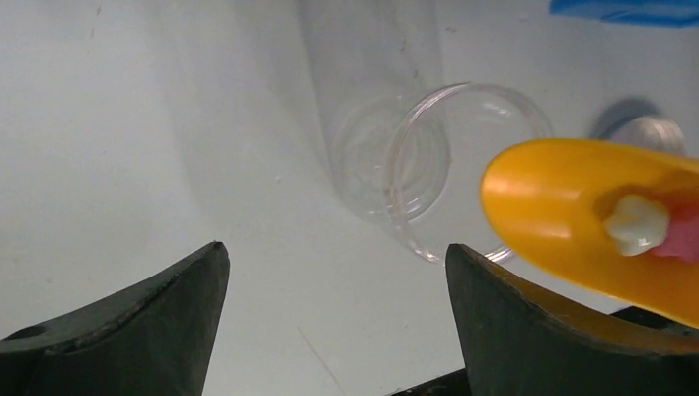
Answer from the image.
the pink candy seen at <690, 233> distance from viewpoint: 15.3 cm.
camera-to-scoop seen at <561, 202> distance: 15.8 cm.
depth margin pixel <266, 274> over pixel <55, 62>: 5.1 cm.
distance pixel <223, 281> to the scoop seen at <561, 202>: 12.5 cm.
